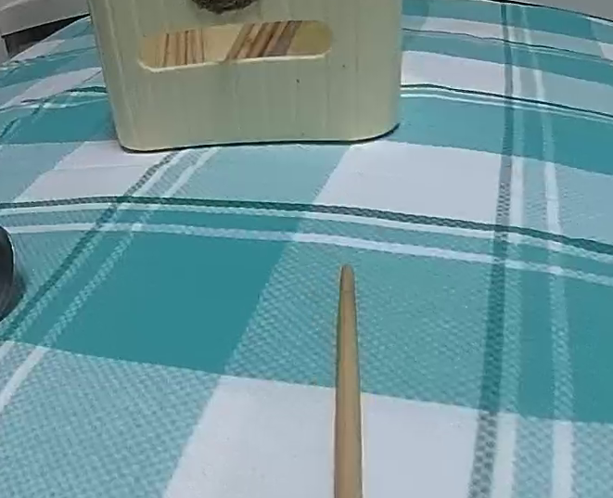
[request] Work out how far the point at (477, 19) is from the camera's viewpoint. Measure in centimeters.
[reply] ~56.8cm.
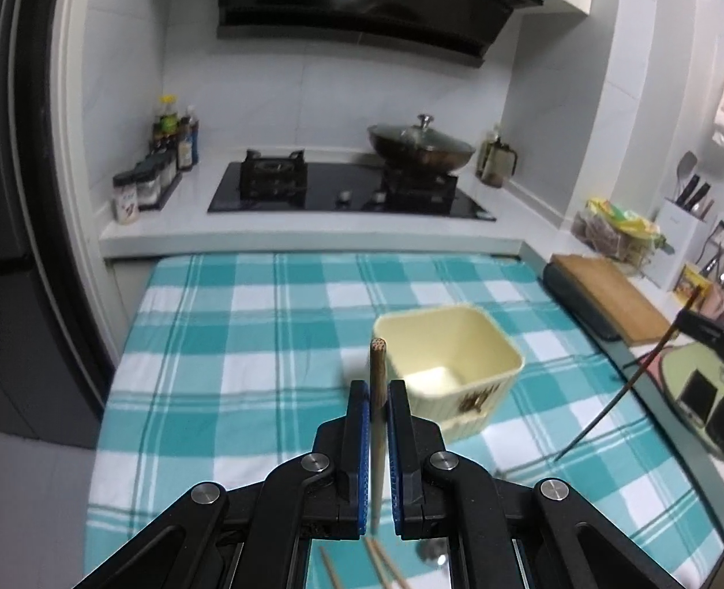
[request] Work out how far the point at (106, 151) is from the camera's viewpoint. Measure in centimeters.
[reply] ~61.4cm.
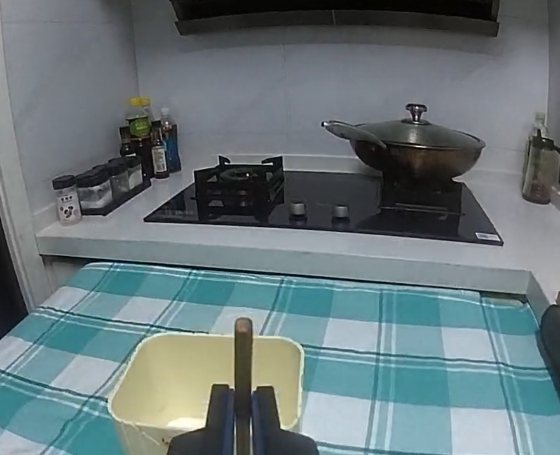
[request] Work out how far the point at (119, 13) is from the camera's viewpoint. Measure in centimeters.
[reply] ~116.3cm.
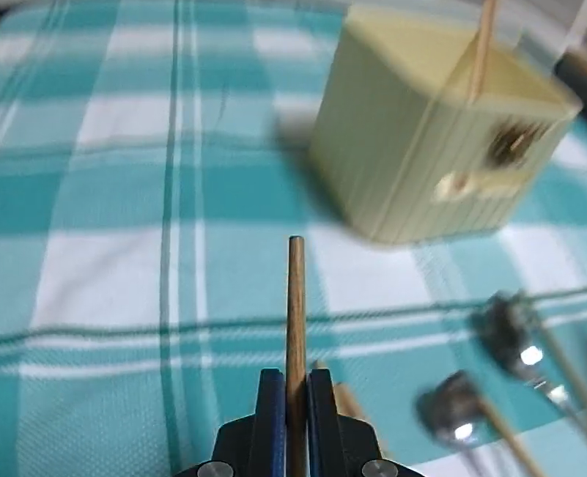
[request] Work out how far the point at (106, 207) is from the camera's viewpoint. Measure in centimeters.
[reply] ~29.5cm.
